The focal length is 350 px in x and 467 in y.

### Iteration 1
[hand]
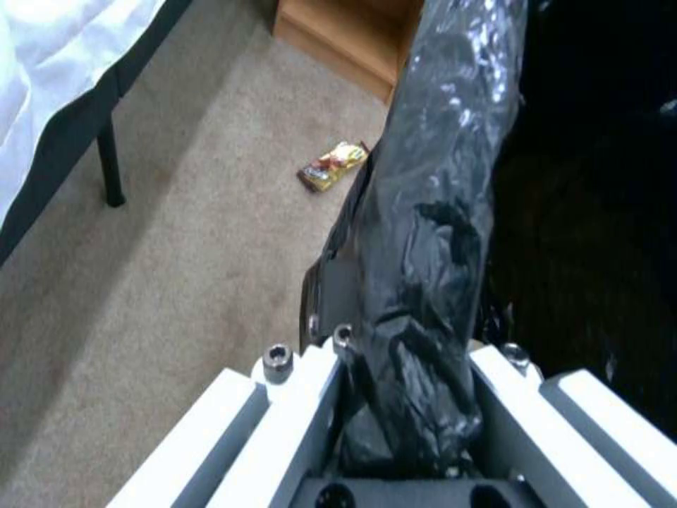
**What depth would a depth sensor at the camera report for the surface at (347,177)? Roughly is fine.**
0.89 meters.

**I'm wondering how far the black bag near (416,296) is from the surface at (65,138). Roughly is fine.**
0.48 meters.

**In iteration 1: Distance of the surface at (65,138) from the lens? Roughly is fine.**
0.40 meters.


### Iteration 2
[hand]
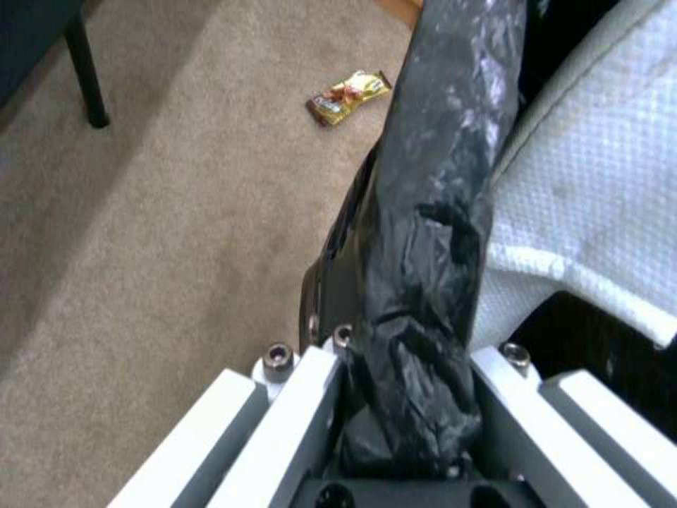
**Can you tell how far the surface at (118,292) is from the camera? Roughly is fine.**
0.49 meters.

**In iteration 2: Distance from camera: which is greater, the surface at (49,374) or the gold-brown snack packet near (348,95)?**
The gold-brown snack packet near (348,95).

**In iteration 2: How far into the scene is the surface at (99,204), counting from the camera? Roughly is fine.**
0.52 meters.


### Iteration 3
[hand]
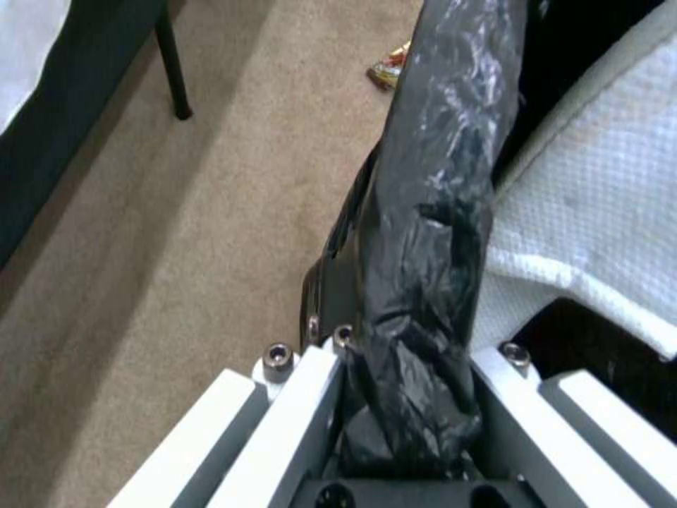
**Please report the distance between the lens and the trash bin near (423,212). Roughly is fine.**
0.08 meters.

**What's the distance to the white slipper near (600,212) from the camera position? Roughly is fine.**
0.13 meters.


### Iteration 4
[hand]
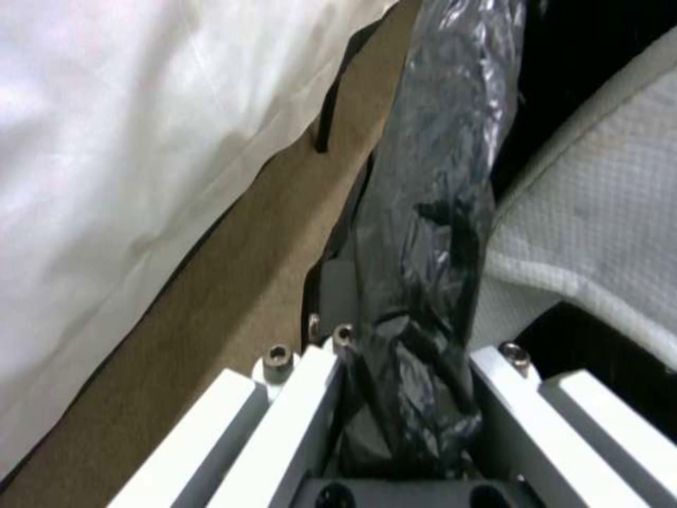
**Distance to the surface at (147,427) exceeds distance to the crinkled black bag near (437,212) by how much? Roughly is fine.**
0.39 meters.

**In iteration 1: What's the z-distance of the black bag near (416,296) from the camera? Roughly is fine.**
0.07 meters.


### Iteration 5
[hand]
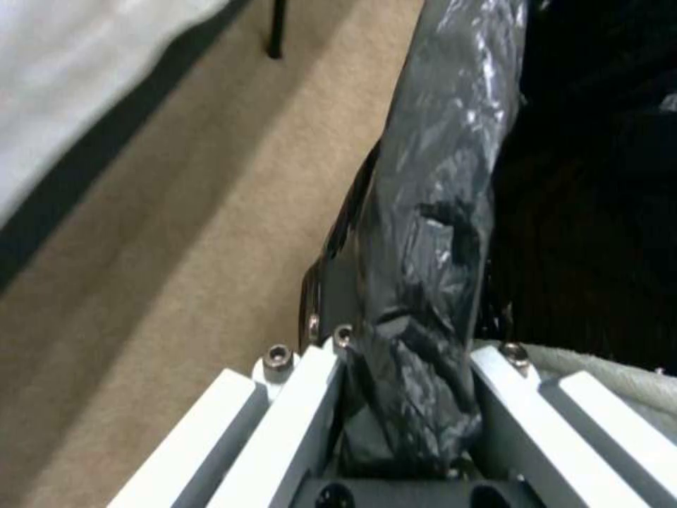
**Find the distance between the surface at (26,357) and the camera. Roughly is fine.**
0.39 meters.

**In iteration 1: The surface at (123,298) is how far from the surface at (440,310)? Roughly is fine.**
0.62 meters.

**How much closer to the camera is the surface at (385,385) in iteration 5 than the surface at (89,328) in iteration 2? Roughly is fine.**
0.39 meters.

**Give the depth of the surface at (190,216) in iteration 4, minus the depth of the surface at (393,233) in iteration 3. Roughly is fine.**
0.12 meters.

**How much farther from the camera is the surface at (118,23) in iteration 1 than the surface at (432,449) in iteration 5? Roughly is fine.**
0.25 meters.

